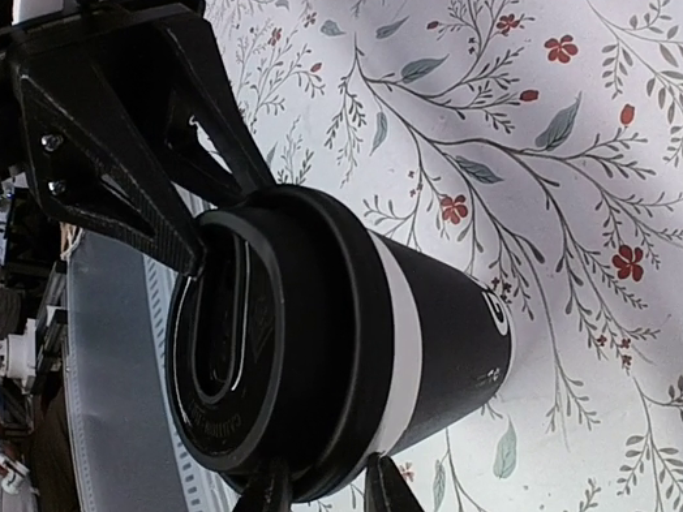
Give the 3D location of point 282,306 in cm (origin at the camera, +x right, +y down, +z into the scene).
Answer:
(-1.2, 1.0, 8.8)

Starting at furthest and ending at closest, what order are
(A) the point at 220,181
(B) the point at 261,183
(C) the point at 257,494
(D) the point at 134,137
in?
(A) the point at 220,181 → (B) the point at 261,183 → (D) the point at 134,137 → (C) the point at 257,494

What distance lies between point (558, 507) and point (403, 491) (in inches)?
4.82

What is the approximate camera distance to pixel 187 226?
0.115 meters

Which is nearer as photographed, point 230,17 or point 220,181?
point 220,181

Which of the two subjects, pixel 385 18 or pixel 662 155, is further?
pixel 385 18

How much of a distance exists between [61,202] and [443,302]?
0.427 ft

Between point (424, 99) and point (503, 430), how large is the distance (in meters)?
0.173

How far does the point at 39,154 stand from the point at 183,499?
33.8 centimetres

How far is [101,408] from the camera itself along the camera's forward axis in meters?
0.521

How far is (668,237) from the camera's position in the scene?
14.0 cm

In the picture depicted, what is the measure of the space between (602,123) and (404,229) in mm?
113

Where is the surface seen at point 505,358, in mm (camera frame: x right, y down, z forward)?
(68, 42, 172)

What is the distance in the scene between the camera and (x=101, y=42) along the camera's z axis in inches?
4.61

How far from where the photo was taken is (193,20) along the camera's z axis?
139mm

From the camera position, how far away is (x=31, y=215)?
3.145 m

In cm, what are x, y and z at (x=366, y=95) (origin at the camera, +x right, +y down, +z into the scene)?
(1.6, -9.9, 26.3)

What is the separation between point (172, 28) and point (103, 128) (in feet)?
0.172

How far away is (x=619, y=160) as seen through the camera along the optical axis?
15.7 centimetres

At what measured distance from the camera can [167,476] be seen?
365 millimetres

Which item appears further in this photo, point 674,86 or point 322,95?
point 322,95

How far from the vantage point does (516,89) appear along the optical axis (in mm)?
193

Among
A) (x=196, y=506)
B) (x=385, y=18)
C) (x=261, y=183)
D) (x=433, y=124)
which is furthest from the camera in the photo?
(x=196, y=506)
